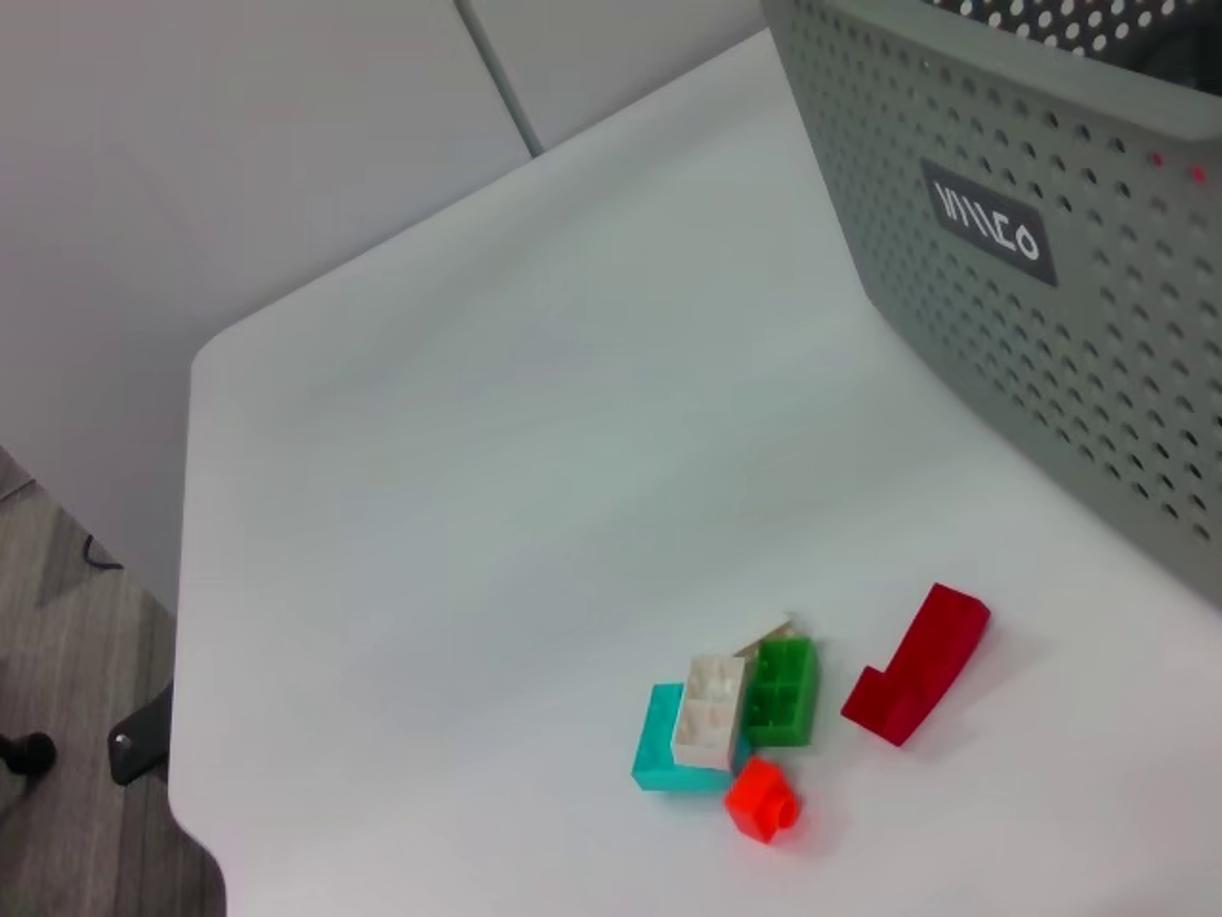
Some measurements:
Operator: Is the bright red block at pixel (x=888, y=702) too wide for fingers limited to a 4 centimeters opening? True or false?
Robot: False.
Operator: The green block at pixel (x=787, y=663) stays where it is. Does the small red block at pixel (x=760, y=803) need to move up or down in the image to get there?
Robot: up
Operator: the move from the bright red block at pixel (x=888, y=702) to the white block at pixel (x=707, y=725) in camera left/right, up/down, forward/back? (Unit: cm) Positive means right and up and forward.
Robot: (-4.9, -0.8, 0.7)
Operator: Quick one: the white block at pixel (x=707, y=725) narrower than 3 centimeters? True or false?
Robot: True.
Operator: Please say whether the green block at pixel (x=787, y=663) is narrow enough for gripper fingers that open to 0.9 centimeters. True or false?
Robot: False.
